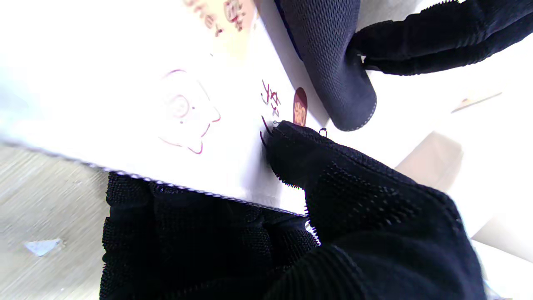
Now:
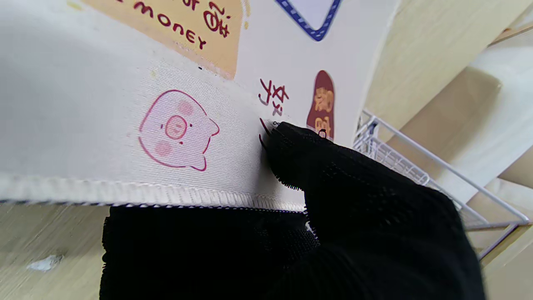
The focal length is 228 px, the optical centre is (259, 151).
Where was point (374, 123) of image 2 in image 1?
hidden
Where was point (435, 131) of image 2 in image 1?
hidden
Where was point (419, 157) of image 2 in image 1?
hidden
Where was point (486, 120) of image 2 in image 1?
[455, 181]
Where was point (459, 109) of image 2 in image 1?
[430, 169]
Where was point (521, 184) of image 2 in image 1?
[494, 246]
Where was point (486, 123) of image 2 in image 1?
[455, 184]
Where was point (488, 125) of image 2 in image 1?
[458, 186]
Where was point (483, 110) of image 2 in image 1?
[452, 171]
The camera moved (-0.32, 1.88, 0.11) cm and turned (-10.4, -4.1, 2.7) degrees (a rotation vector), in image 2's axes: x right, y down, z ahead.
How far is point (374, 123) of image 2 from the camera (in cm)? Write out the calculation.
Same point in image 1: hidden, so can't triangulate
Estimated depth: about 27.1 cm
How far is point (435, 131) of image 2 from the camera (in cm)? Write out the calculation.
Same point in image 1: hidden, so can't triangulate
Estimated depth: about 44.4 cm
